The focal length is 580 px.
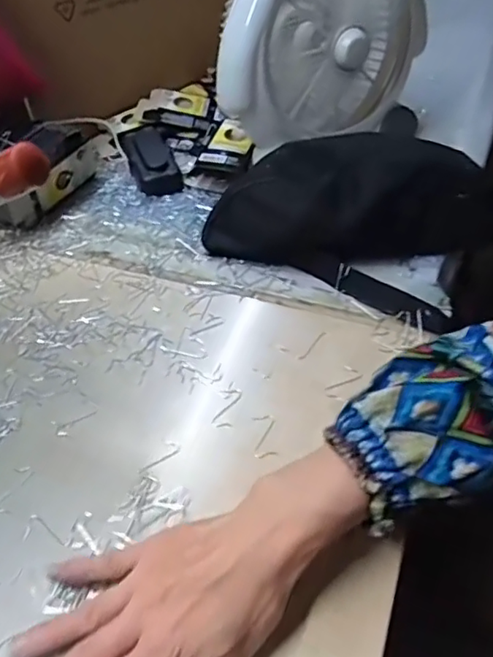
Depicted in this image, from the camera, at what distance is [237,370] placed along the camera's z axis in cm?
46.6

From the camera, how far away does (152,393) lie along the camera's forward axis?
45.8 cm

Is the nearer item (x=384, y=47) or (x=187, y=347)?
(x=187, y=347)

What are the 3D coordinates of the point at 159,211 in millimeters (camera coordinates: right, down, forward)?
(-94, -126, 611)

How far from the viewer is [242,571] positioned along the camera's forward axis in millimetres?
322

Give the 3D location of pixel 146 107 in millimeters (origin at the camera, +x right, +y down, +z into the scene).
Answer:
(-128, -283, 722)

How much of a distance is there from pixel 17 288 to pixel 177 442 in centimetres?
24.3

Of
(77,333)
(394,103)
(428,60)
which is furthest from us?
(428,60)

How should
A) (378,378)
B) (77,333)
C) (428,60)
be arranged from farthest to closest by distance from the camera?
(428,60), (77,333), (378,378)

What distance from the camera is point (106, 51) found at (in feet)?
2.592

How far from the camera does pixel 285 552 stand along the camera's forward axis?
1.058ft

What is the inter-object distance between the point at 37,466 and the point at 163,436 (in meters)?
0.092

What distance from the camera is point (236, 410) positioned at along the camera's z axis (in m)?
0.442

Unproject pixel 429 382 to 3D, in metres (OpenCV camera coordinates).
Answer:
(0.102, 0.030, 0.329)

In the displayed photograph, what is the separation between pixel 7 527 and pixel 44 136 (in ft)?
1.309

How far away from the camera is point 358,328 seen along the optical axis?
0.490 m

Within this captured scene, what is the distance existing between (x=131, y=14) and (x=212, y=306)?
0.469 metres

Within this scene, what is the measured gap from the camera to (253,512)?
13.57 inches

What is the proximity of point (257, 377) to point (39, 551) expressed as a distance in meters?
0.196

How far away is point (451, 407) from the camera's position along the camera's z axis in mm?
319

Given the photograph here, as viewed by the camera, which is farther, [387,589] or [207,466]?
[207,466]

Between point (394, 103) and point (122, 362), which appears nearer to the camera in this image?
point (122, 362)

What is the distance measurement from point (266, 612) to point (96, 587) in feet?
0.357
